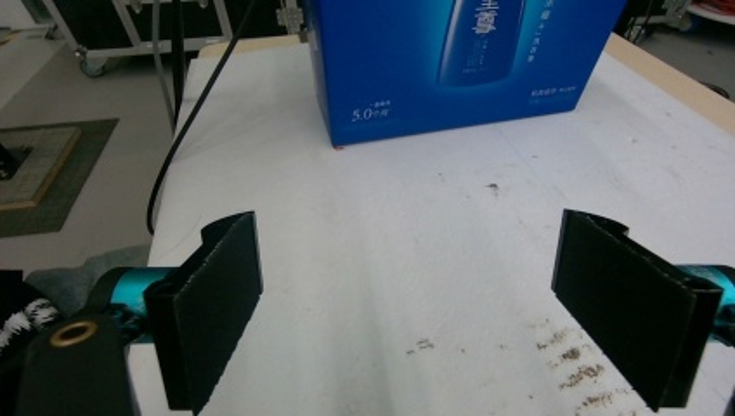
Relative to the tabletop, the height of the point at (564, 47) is 7.3 cm.
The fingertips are 12.4 cm off the tabletop.
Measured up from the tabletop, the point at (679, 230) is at 0.0 cm.
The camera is 21.0 cm above the tabletop.
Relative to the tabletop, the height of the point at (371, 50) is 8.7 cm.
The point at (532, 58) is 6.5 cm above the tabletop.
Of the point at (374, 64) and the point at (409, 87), the point at (374, 64) is higher.
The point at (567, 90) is 2.9 cm above the tabletop.
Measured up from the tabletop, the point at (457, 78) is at 5.4 cm.
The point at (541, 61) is 6.2 cm above the tabletop.
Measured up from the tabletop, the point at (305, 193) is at 0.0 cm.
